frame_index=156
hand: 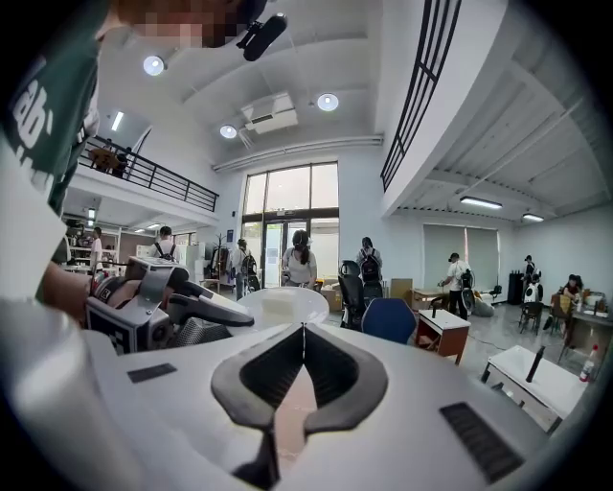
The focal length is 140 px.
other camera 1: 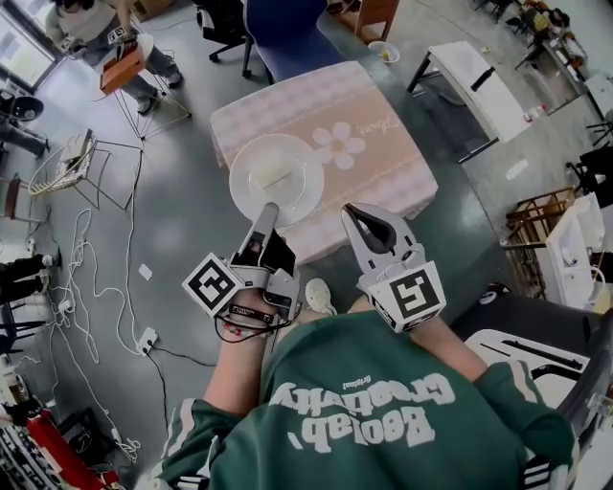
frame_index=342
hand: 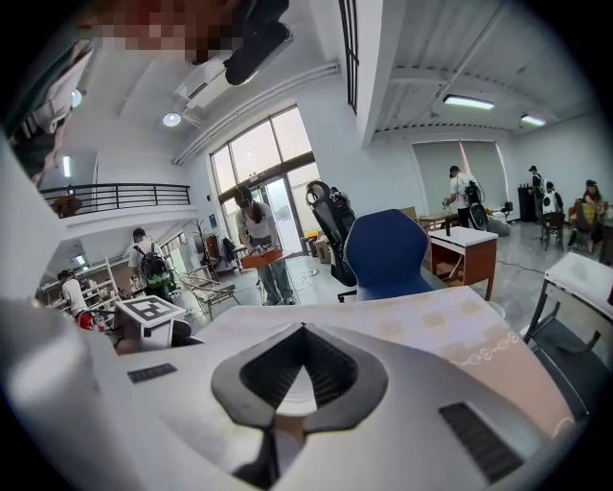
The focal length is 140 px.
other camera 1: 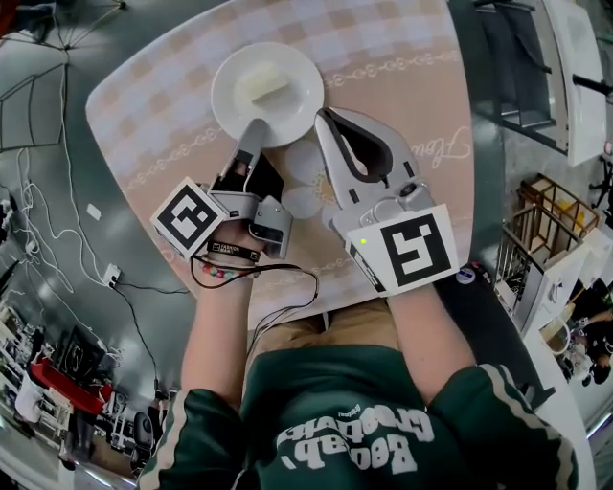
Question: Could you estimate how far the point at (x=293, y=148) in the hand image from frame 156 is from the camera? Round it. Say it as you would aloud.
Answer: Three hundred ninety-three centimetres.

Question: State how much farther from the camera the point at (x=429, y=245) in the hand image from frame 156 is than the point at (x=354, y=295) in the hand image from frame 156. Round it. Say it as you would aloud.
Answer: One hundred eighty centimetres.

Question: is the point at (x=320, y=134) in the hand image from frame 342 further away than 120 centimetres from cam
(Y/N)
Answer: Y.

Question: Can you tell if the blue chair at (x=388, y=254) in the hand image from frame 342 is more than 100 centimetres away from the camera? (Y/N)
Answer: N.

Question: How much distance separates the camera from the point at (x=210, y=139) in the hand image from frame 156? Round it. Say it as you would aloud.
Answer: Three hundred ninety-nine centimetres.

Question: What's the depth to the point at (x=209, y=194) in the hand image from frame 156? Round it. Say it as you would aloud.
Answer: Four hundred fifty-six centimetres.

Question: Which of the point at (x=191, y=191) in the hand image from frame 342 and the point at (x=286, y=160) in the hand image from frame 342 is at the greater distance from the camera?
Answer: The point at (x=191, y=191) in the hand image from frame 342.

